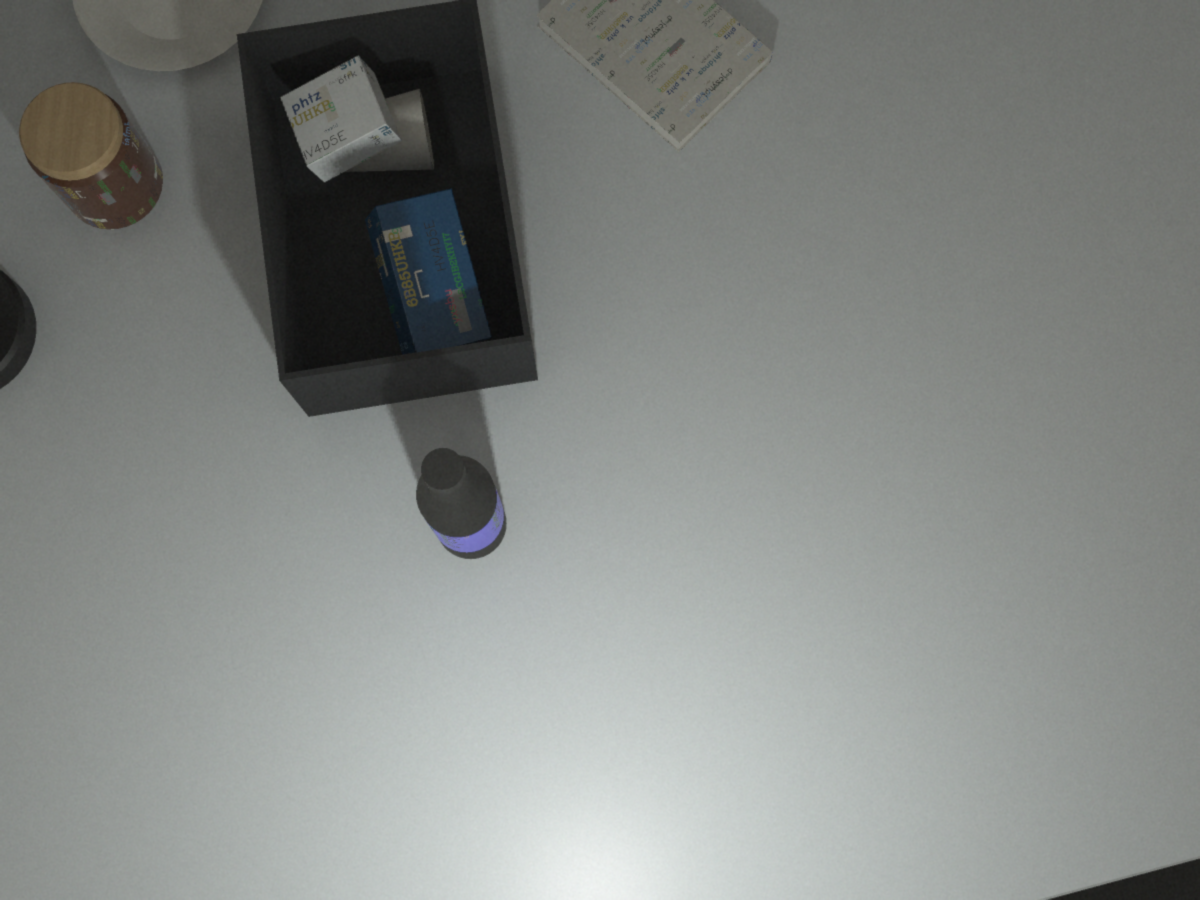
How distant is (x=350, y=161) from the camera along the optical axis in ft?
4.166

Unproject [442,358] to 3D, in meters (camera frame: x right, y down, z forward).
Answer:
(-0.125, -0.072, 1.200)

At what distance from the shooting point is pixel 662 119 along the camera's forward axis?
1.339 meters

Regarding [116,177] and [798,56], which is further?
[798,56]

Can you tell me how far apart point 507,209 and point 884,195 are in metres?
0.353

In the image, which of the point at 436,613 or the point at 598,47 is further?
the point at 598,47

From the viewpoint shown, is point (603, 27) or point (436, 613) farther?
point (603, 27)

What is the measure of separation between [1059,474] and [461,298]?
20.75 inches

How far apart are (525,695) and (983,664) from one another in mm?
380

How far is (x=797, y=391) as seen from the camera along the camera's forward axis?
4.287 ft

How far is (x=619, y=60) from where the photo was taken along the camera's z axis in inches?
53.20

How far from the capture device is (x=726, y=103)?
1.363 meters

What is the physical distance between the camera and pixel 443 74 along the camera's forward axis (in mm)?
1367

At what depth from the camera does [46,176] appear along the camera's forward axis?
124.0 cm

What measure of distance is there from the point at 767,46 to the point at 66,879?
0.933 meters

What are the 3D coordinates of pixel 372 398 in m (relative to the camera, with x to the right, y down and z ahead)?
(-0.192, -0.043, 1.280)

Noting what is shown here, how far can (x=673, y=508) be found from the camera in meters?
1.285
